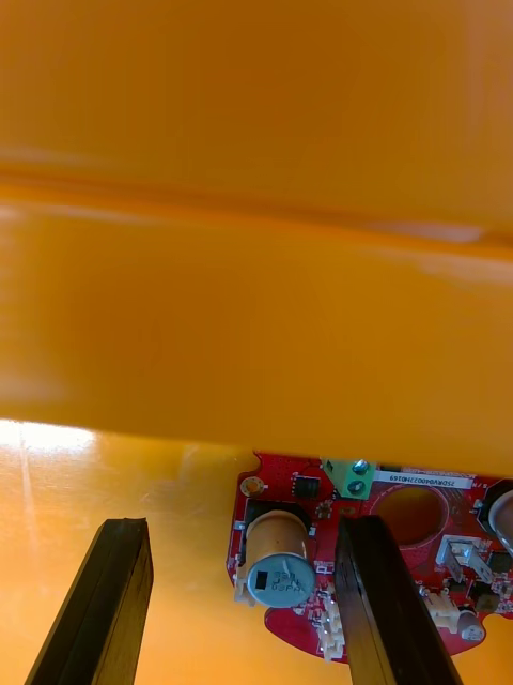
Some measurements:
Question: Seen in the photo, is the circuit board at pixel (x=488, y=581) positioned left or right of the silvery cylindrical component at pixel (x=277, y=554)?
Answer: Right.

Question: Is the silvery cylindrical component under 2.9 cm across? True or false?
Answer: True.

